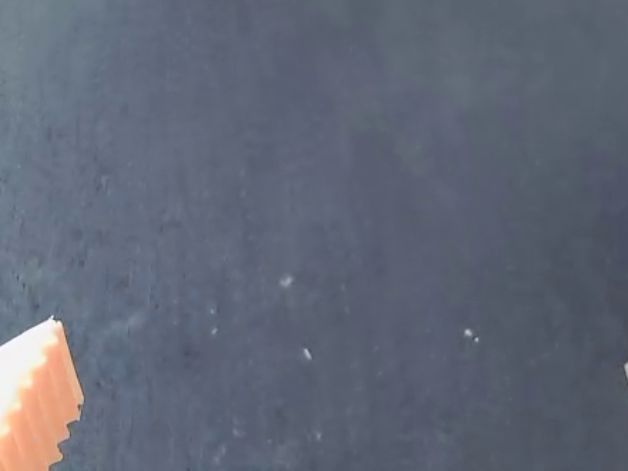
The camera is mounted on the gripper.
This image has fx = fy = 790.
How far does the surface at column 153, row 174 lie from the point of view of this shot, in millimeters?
341

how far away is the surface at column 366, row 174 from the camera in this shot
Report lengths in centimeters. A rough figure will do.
34

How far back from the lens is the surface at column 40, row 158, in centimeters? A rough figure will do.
35

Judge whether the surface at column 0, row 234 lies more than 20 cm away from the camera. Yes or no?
yes

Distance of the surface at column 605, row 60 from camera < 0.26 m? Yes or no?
no

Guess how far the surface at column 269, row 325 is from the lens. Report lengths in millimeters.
316

